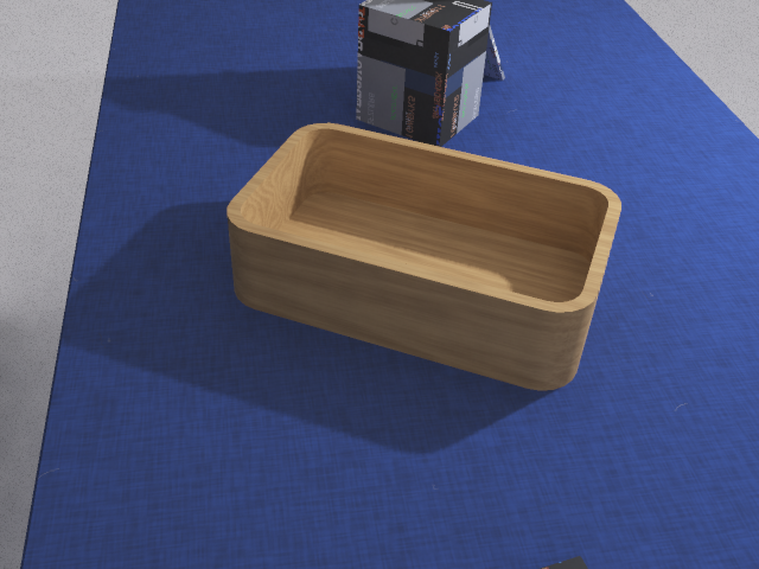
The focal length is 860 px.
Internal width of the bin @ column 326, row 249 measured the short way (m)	0.13
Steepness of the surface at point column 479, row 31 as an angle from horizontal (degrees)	90
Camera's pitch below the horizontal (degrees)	40
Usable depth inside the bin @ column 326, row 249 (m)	0.06
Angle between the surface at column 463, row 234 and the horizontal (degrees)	0
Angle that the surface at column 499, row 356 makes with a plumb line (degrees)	0
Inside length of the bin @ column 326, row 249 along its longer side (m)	0.23
